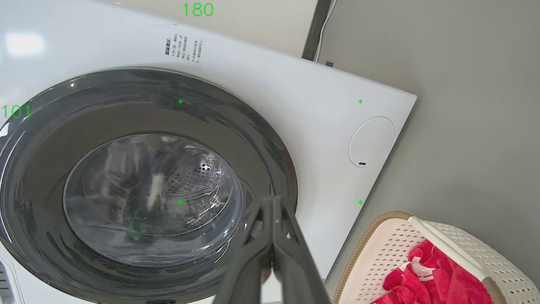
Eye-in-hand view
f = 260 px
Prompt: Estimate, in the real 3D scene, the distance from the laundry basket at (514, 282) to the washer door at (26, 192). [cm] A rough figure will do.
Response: Around 60 centimetres.

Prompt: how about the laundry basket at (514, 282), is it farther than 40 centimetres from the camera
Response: no

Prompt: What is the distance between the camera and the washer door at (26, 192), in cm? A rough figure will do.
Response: It's roughly 34 centimetres from the lens.

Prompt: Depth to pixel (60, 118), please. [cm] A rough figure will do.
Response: The depth is 31 centimetres.

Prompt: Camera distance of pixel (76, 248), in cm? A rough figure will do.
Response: 41 centimetres or so.

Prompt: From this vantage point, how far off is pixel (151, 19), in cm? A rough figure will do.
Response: About 34 centimetres.

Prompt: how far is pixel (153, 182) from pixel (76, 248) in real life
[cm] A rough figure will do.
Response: Straight line: 17 centimetres.

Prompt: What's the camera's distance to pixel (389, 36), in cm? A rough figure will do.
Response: Looks like 60 centimetres.

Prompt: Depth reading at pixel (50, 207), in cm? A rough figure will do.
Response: It's 36 centimetres away.

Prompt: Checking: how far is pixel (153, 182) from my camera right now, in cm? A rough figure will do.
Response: Estimated at 45 centimetres.

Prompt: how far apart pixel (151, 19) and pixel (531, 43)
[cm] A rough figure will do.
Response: About 48 centimetres.

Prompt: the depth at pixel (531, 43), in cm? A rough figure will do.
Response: 33 centimetres from the camera.

